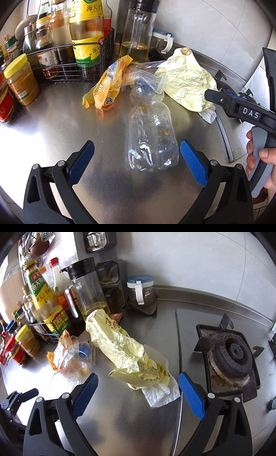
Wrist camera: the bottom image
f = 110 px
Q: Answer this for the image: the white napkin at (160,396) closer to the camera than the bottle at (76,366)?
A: yep
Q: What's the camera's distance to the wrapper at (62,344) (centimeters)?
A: Its depth is about 17.0 centimeters.
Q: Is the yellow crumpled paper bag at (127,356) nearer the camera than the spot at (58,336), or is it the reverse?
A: The nearer one is the yellow crumpled paper bag at (127,356).
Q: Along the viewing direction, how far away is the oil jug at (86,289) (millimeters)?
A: It's 186 millimeters away.
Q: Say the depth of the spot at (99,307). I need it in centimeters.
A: 23.3 centimeters, roughly.
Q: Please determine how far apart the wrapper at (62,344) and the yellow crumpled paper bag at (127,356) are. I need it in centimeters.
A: The distance is about 14.3 centimeters.
